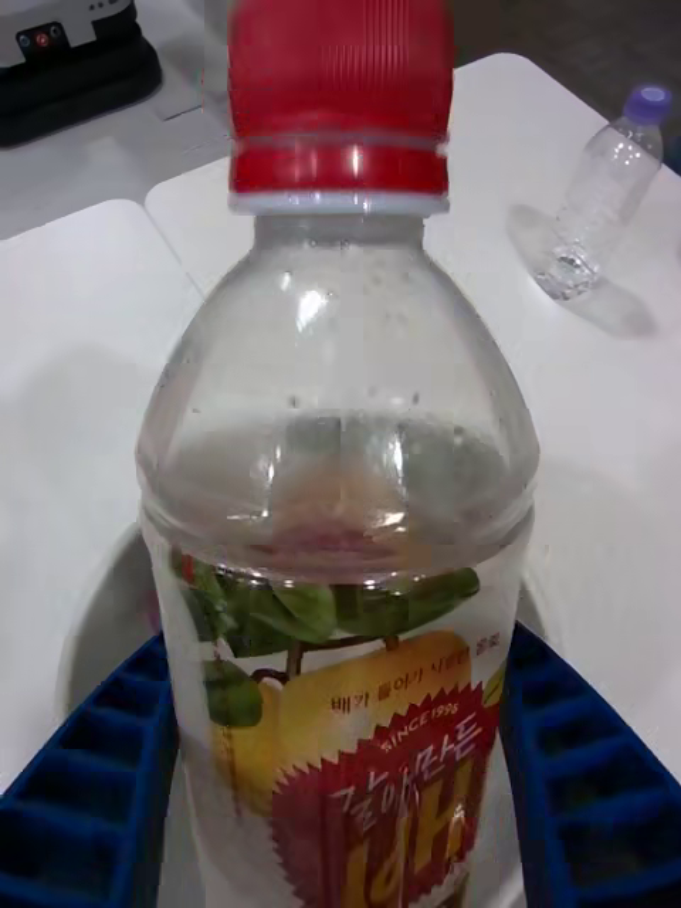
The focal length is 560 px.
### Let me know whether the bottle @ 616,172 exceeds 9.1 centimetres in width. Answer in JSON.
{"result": false}

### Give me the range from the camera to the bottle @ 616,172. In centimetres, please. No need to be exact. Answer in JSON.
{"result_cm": 49}

